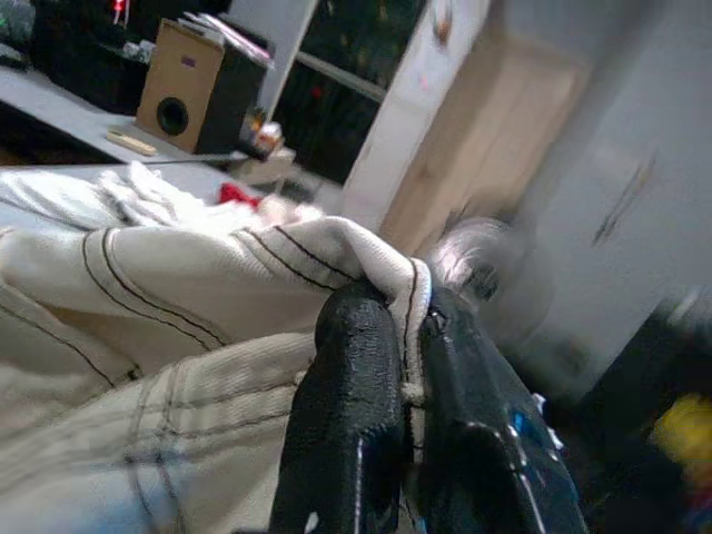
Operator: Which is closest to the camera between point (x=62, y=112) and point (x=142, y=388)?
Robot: Point (x=142, y=388)
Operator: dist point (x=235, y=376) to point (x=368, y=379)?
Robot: 48 millimeters
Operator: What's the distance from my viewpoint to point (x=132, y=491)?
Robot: 101 millimeters
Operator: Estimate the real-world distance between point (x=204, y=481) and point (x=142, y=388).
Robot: 29 millimeters
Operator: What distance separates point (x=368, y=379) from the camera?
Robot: 63 millimeters
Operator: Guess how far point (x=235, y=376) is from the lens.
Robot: 101 millimeters
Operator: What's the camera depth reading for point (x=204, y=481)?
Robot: 97 millimeters
